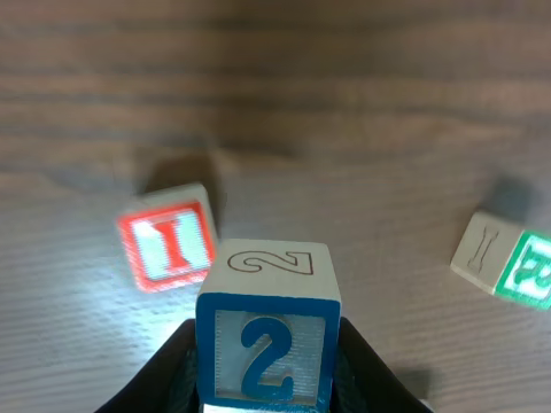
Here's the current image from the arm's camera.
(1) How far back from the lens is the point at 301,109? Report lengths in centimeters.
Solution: It's roughly 15.7 centimeters from the lens.
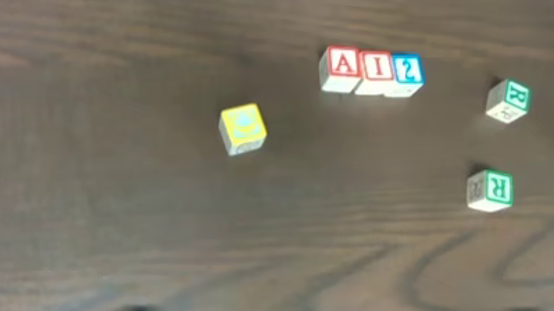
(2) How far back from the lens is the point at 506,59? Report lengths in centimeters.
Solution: It's roughly 47.8 centimeters from the lens.
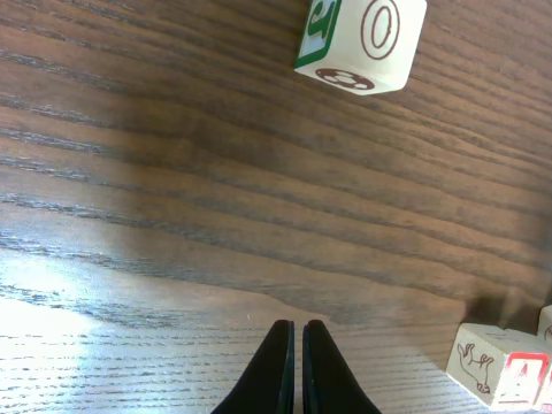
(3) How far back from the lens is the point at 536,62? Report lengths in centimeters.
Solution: It's roughly 17.9 centimeters from the lens.
